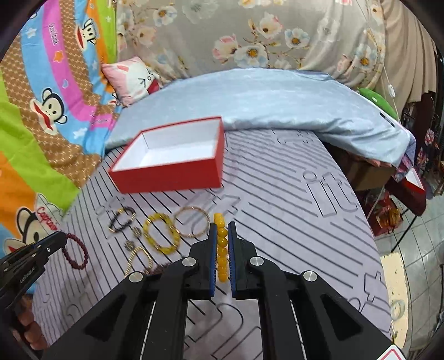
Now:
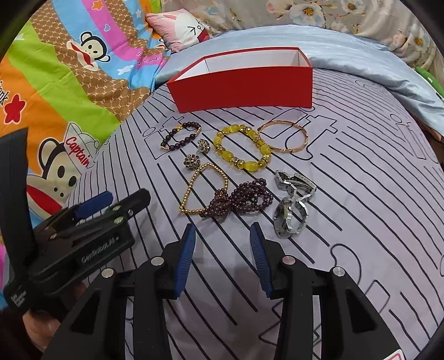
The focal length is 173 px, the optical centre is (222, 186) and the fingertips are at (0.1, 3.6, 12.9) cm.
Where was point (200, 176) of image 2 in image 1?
[136, 256]
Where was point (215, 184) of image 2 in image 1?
[145, 263]
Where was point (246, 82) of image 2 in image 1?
[165, 174]
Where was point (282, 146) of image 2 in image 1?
[189, 232]
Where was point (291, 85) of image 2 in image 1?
[199, 173]
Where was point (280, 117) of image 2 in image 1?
[192, 203]
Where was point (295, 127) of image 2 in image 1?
[201, 212]
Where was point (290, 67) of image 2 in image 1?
[199, 161]
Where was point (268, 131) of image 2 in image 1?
[181, 217]
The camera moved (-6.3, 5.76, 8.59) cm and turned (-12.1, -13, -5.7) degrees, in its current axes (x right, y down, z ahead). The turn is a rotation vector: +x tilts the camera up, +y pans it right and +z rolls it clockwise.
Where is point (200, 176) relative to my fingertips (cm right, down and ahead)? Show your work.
In image 1: (136, 256)
Lens distortion: too large to triangulate
Depth ≈ 18.8 cm
Right of the camera = (x - centre x) · depth / focal length = (200 - 222) · 18.8 / 173 = -2.4 cm
Down from the camera = (y - centre y) · depth / focal length = (176 - 186) · 18.8 / 173 = -1.1 cm
Offset = (right, down, depth) - fingertips = (-2.4, -1.1, 18.8) - (0.1, 3.6, 12.9) = (-2.5, -4.7, 5.9) cm
Between the fingers? no
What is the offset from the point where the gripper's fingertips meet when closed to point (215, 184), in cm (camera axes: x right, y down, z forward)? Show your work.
In image 1: (145, 263)
Lens distortion: too large to triangulate
Depth ≈ 17.7 cm
Right of the camera = (x - centre x) · depth / focal length = (215 - 222) · 17.7 / 173 = -0.7 cm
Down from the camera = (y - centre y) · depth / focal length = (184 - 186) · 17.7 / 173 = -0.2 cm
Offset = (right, down, depth) - fingertips = (-0.7, -0.2, 17.7) - (0.1, 3.6, 12.9) = (-0.8, -3.8, 4.8) cm
Between the fingers? no
